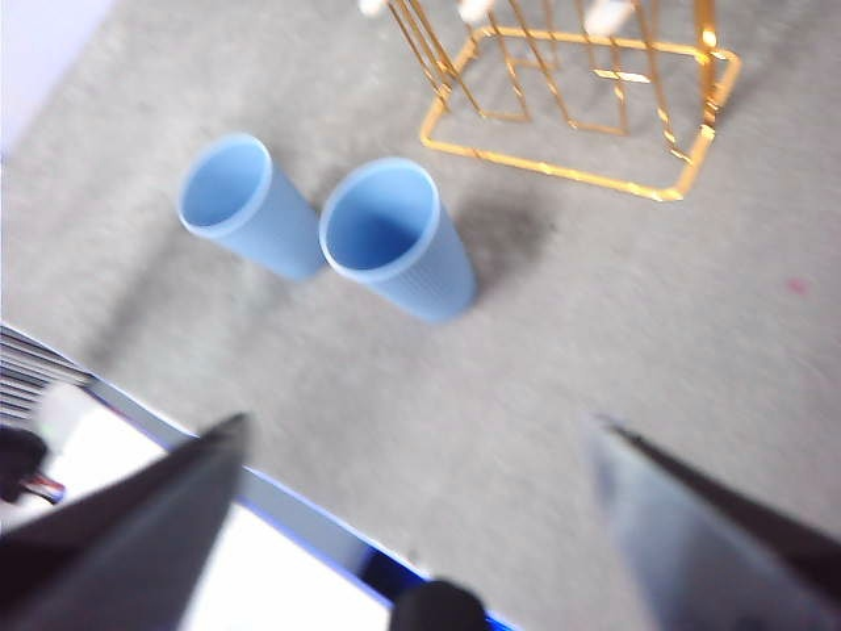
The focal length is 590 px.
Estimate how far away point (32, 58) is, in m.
0.81
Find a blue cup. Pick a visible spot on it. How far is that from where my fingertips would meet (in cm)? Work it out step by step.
Where the fingertips would meet: at (430, 428), depth ~ 13.4 cm
Blue cup: at (386, 233), depth ~ 43.6 cm
Forward = object depth - fingertip depth = 43.6 - 13.4 = 30.2 cm
Right of the fingertips ~ -3.2 cm
Down from the fingertips ~ -8.5 cm
Total distance = sqrt(forward**2 + right**2 + down**2) = sqrt(30.2**2 + (-3.2)**2 + (-8.5)**2) = 31.5 cm
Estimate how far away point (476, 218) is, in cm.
47.2
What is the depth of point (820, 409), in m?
0.33
